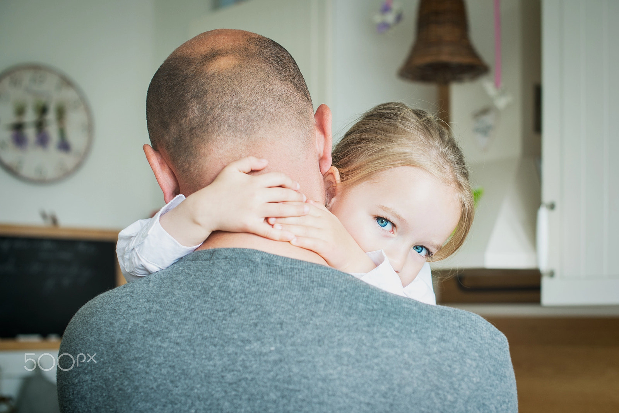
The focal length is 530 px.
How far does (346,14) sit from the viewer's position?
2504 mm

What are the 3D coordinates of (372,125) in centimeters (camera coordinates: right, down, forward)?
(14, -19, 121)

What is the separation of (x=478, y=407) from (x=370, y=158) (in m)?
0.65

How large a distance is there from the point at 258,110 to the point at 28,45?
2963 mm

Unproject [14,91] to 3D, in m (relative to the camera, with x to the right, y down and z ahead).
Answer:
(-1.66, -0.65, 2.97)

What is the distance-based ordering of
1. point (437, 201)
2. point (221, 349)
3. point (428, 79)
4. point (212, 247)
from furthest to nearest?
point (428, 79) → point (437, 201) → point (212, 247) → point (221, 349)

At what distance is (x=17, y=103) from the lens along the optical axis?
117 inches

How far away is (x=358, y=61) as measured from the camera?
254 cm

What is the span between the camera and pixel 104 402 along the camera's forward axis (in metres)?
0.56

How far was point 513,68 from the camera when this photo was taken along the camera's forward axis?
238cm

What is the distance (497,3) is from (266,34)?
1.12m

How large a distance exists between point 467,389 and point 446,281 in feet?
7.86

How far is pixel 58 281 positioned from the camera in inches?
119

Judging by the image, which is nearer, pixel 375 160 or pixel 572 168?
pixel 375 160

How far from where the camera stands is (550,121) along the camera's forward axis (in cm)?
199

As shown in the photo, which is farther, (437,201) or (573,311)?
(573,311)

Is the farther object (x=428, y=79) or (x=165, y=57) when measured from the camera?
(x=165, y=57)

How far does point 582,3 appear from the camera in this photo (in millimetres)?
1994

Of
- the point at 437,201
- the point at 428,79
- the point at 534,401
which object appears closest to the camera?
the point at 437,201

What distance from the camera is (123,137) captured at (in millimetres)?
3398

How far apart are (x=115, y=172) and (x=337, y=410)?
10.3 feet

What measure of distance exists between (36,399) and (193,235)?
8.23ft

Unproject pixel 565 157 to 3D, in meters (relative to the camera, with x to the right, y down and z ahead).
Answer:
(0.95, -0.18, 1.96)
